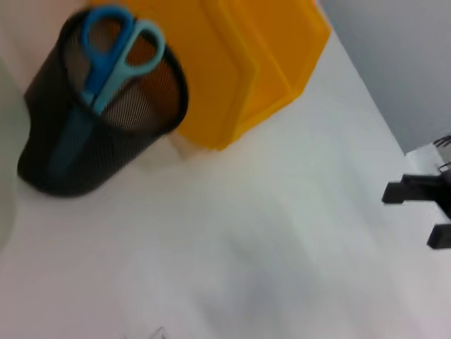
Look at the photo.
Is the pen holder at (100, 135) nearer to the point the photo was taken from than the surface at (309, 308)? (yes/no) Yes
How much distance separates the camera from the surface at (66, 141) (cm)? 25.3 cm
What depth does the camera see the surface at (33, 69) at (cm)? 32.7 cm
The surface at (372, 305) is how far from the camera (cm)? 49.0 cm
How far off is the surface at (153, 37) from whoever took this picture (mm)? 274 mm
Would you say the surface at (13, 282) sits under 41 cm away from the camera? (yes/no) Yes
